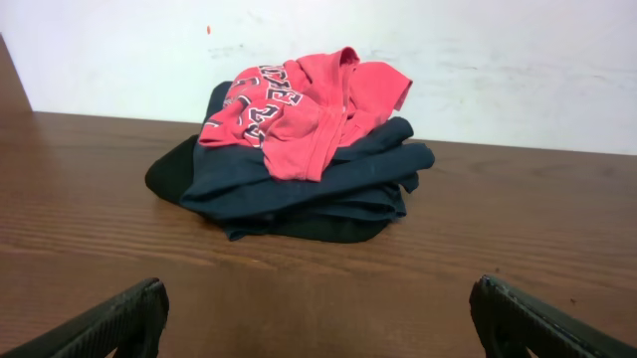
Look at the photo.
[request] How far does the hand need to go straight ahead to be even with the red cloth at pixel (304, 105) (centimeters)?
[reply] Something like 29.6 cm.
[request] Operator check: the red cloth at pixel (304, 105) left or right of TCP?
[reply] Confirmed: left.
